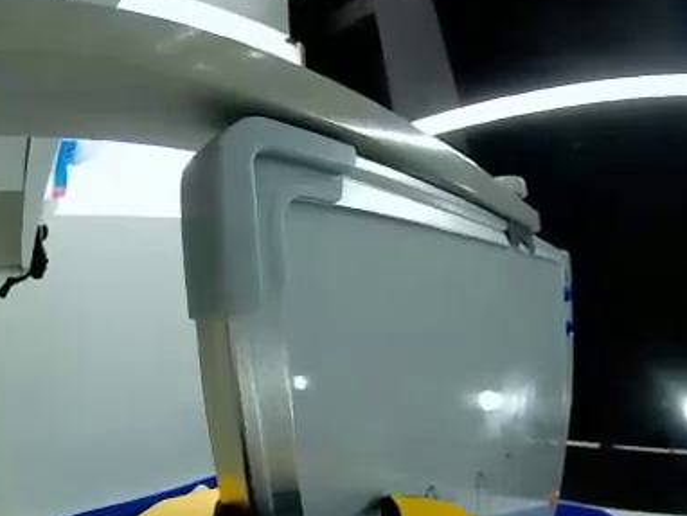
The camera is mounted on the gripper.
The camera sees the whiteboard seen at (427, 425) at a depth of 0.145 m.
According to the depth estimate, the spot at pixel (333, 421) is 0.104 m from the camera.
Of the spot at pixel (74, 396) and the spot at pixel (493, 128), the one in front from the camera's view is the spot at pixel (74, 396).
